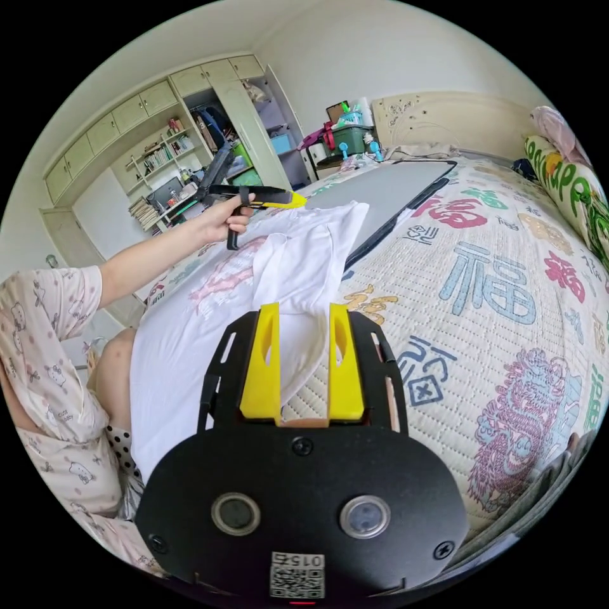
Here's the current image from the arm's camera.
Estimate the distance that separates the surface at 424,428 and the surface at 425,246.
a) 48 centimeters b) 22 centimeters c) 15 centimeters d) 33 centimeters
b
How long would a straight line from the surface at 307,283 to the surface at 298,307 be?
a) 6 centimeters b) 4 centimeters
b
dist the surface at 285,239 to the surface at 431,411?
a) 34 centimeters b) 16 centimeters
a
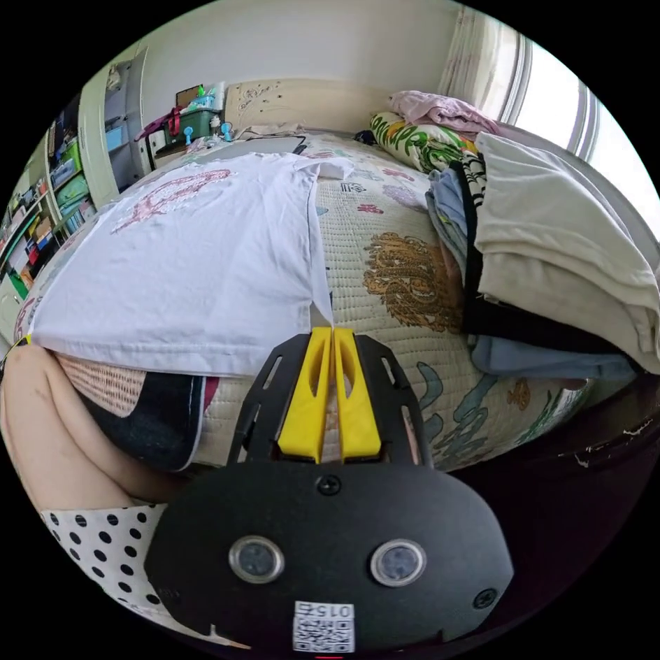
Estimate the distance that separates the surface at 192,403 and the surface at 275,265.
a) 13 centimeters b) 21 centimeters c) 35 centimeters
a
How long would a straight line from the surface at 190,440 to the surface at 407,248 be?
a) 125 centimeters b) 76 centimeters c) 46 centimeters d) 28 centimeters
d
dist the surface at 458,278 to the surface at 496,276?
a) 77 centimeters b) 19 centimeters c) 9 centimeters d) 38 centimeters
c
